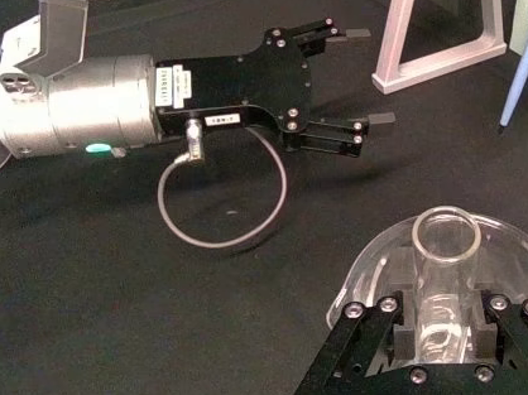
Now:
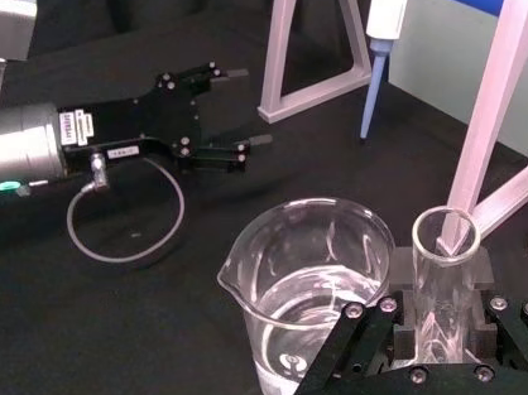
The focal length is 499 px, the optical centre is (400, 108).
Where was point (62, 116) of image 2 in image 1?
[159, 72]
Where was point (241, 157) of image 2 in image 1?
[358, 138]
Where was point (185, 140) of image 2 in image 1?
[292, 112]
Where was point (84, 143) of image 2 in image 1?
[180, 105]
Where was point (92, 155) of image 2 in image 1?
[189, 121]
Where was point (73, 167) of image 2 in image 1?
[168, 131]
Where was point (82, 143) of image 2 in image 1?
[178, 105]
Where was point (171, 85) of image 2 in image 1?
[281, 43]
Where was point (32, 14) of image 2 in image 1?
out of view
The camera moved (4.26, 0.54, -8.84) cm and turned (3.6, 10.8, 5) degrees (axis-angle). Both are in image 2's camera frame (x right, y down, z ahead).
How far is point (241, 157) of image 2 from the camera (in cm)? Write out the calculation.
In image 1: (358, 138)
Lens distortion: small
Without the rotation = (358, 138) rotated by (-3.6, -10.8, -5) degrees = (264, 179)
Disparity in x = 264 - 241 = 23 px
Pixels from centre = 264 - 400 = -136 px
Depth = (focal length * move right - pixels from centre * move ahead) / disparity = (499 * 4.26 - (-136) * (-8.84)) / 23 = (2125.74 - 1202.24) / 23 = 923.5 / 23 = 40.2 cm
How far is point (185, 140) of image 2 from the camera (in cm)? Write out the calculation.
In image 1: (292, 112)
Lens distortion: small
Without the rotation = (292, 112) rotated by (-3.6, -10.8, -5) degrees = (190, 159)
Disparity in y = 159 - 140 = 19 px
Pixels from centre = 159 - 108 = 51 px
Depth = (focal length * move down - pixels from centre * move ahead) / disparity = (499 * 0.54 - 51 * (-8.84)) / 19 = (269.46 - (-450.84)) / 19 = 720.3 / 19 = 37.9 cm
